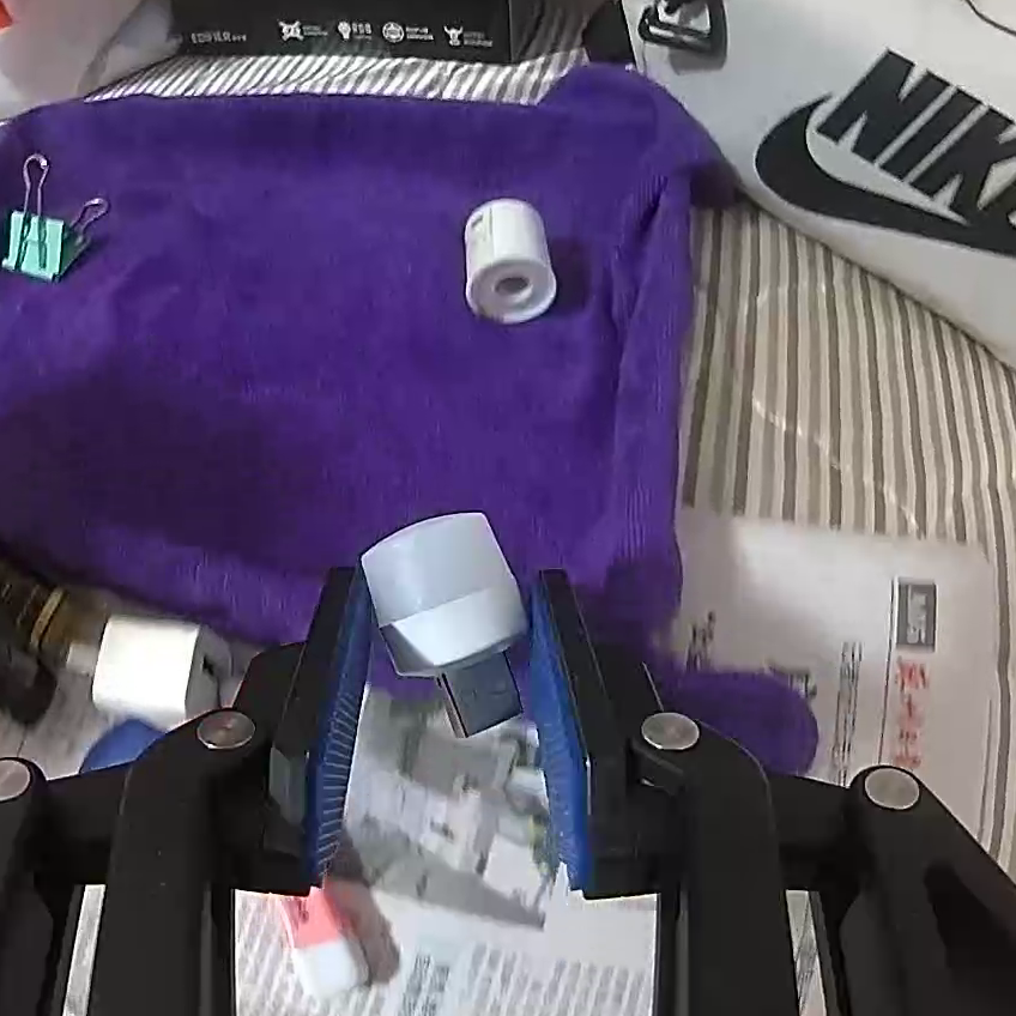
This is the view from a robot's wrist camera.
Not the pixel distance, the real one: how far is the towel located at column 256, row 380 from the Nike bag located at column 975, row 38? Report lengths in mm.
269 mm
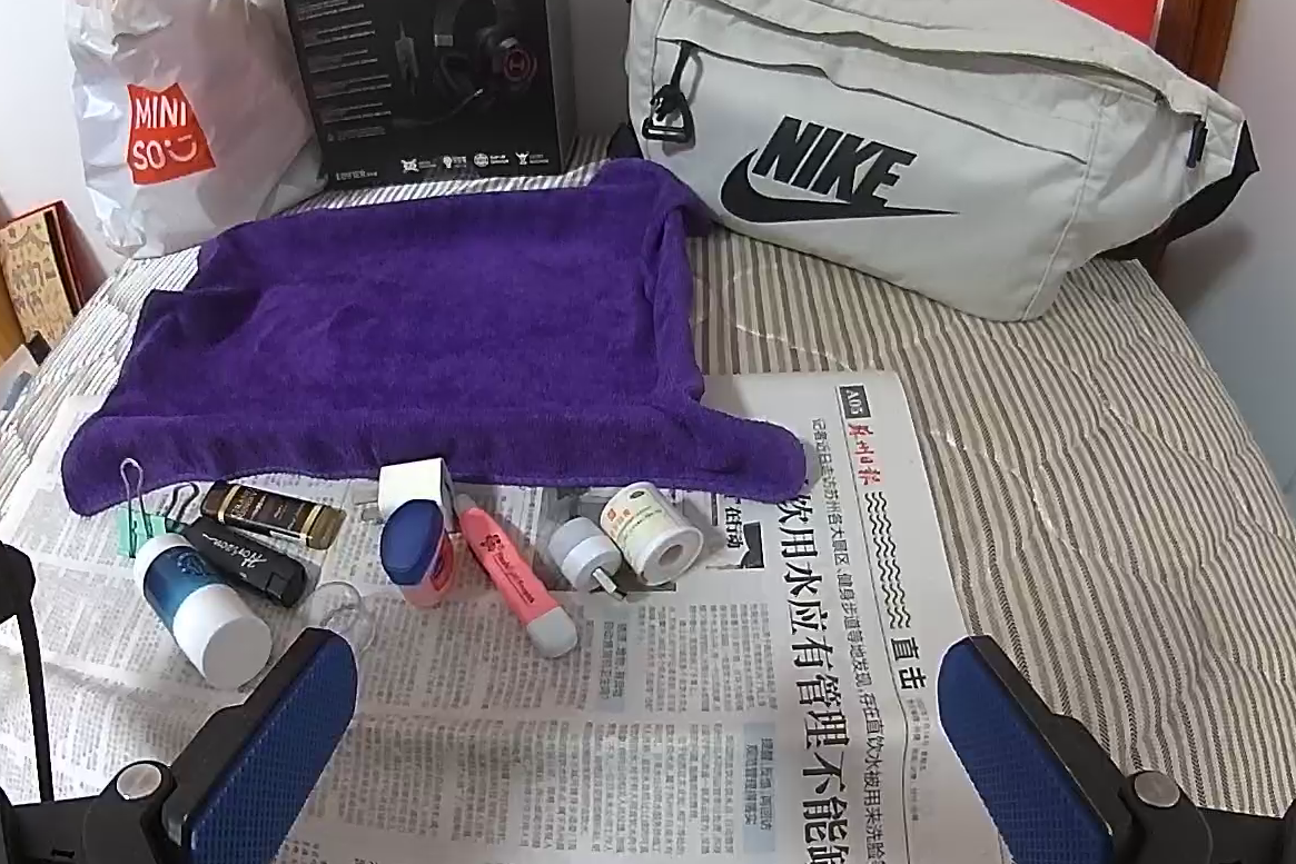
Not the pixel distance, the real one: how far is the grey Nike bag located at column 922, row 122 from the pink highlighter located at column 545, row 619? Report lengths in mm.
321 mm
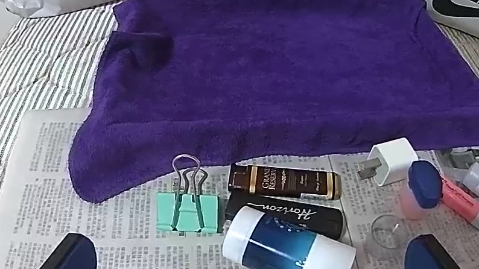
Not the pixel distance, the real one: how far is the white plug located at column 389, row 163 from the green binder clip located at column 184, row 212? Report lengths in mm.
149 mm
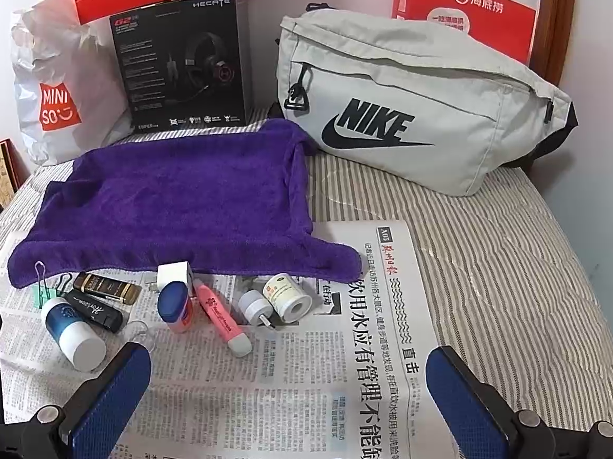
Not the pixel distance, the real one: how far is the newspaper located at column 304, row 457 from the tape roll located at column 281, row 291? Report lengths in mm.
130 mm
